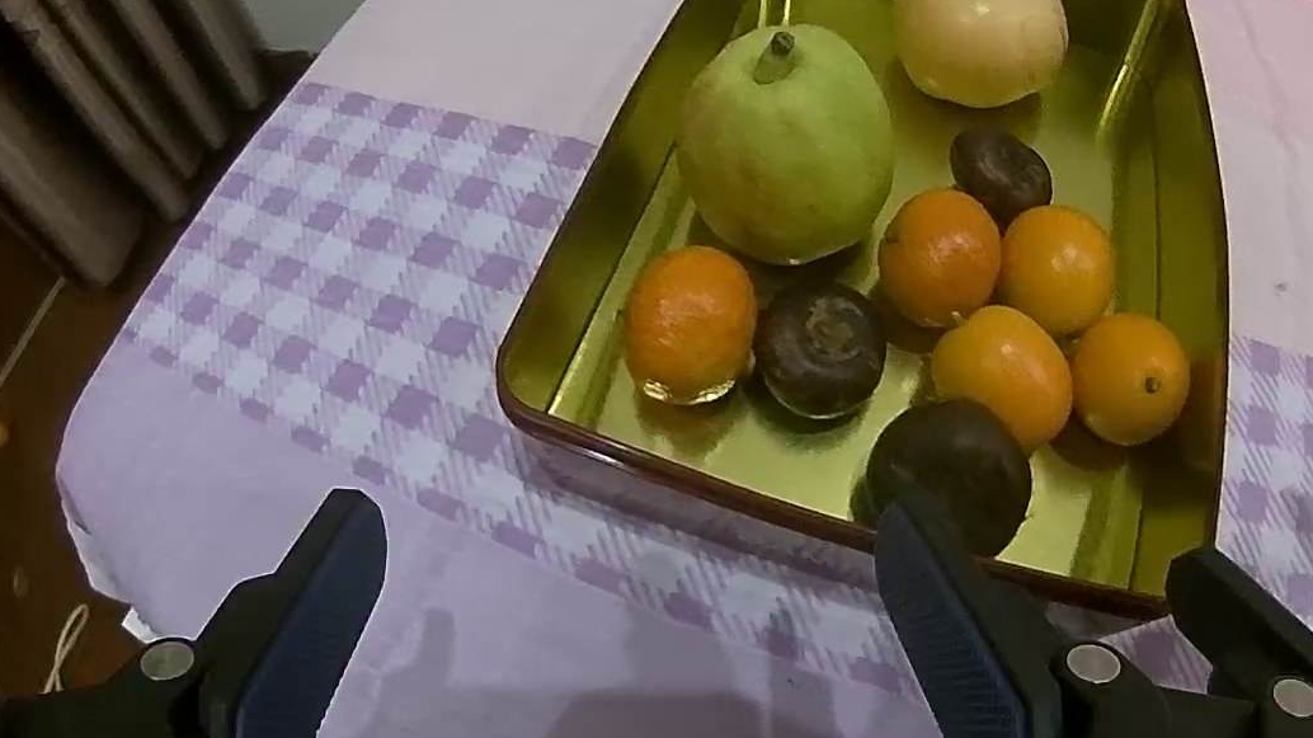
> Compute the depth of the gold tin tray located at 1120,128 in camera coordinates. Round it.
~25 centimeters.
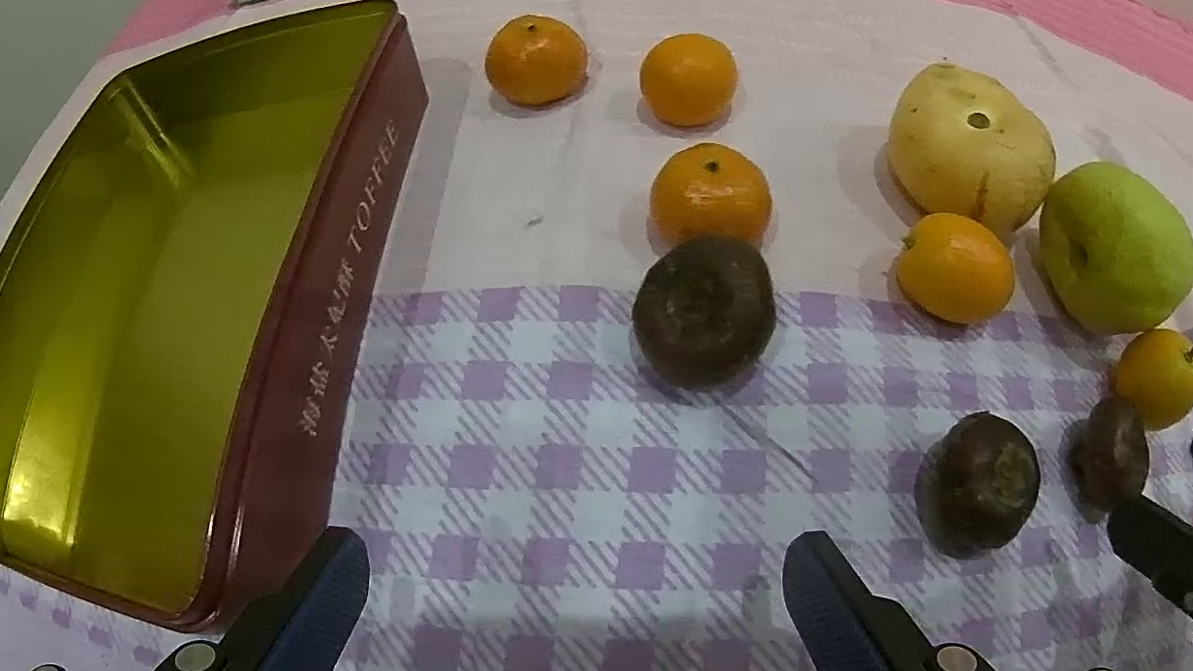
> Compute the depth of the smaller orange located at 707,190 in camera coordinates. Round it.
~17 centimeters.
